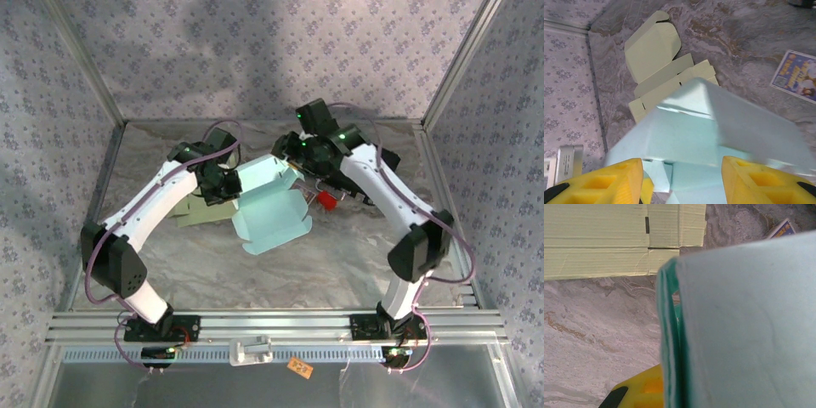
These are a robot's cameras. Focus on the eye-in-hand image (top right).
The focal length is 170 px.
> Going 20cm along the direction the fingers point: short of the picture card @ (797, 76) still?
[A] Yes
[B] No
[B]
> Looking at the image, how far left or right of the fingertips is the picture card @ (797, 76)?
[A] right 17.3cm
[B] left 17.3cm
[A]
